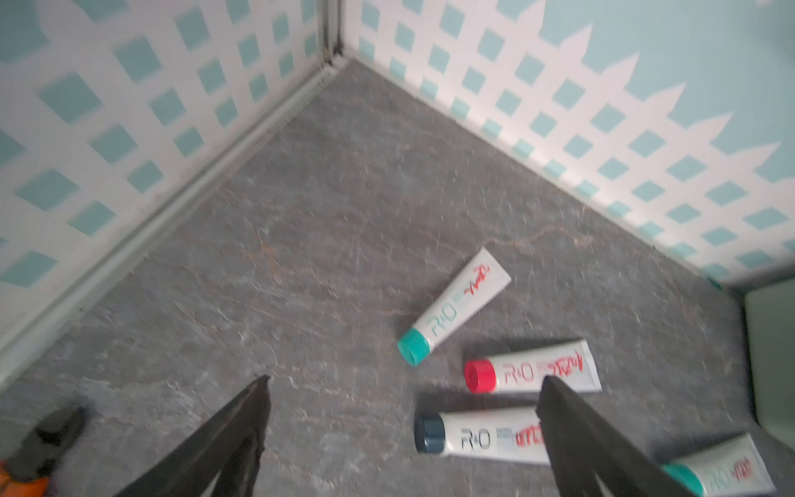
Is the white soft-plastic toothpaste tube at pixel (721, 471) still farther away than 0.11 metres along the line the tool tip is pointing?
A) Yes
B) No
B) No
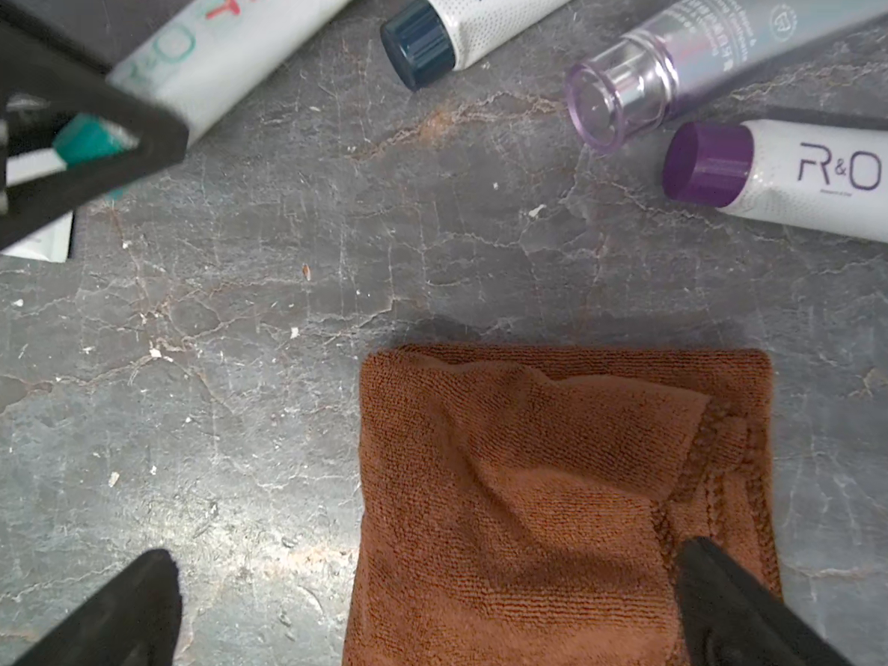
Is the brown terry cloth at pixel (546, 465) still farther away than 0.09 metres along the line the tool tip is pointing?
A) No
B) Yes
A) No
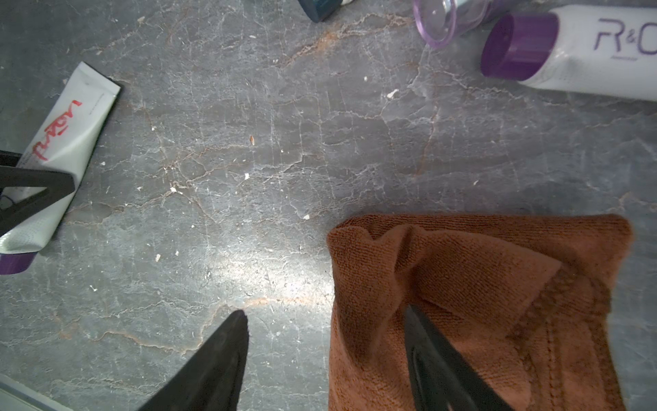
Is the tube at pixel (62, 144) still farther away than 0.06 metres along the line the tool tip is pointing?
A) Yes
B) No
A) Yes
